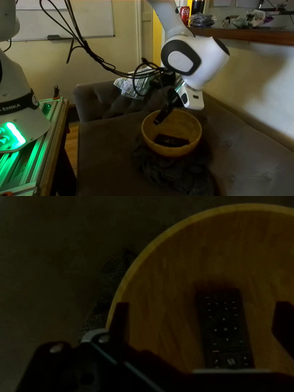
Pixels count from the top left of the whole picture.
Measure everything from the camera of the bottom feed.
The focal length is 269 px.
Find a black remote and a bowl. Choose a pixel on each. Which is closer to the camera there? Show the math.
Black remote: at (224, 327), depth ≈ 32.5 cm
Bowl: at (246, 207), depth ≈ 24.9 cm
Comparison: 24.9 < 32.5
Closer to the camera: bowl
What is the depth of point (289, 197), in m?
0.47
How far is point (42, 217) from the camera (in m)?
0.46
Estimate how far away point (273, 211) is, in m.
0.25
